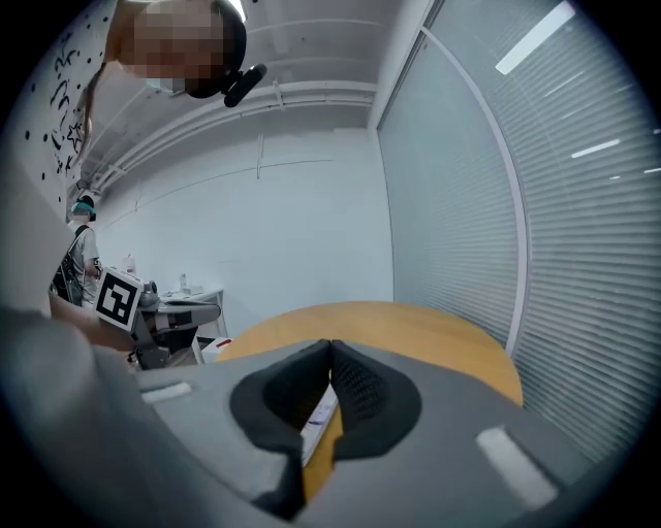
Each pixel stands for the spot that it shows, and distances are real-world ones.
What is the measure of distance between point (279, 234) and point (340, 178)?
0.939 metres

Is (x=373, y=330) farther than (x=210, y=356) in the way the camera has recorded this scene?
No

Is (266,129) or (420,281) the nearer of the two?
(420,281)

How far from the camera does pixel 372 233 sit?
168.1 cm

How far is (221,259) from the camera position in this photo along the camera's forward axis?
5.377 feet

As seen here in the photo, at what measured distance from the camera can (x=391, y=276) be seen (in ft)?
4.639

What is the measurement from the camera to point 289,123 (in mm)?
1603

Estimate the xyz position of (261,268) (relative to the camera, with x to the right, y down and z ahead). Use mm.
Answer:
(-779, 60, 1670)

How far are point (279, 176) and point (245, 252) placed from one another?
0.960 meters

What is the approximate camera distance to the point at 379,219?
159.8 cm

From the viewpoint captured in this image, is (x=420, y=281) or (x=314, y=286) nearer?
(x=420, y=281)

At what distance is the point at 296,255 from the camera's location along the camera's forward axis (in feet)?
5.503

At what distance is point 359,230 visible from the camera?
1.680 metres

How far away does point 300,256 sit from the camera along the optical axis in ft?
5.509

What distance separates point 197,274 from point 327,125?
8.386 ft

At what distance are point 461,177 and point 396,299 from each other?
1.100 m

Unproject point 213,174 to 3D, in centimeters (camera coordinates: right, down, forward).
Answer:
(-152.6, -115.3, 157.2)

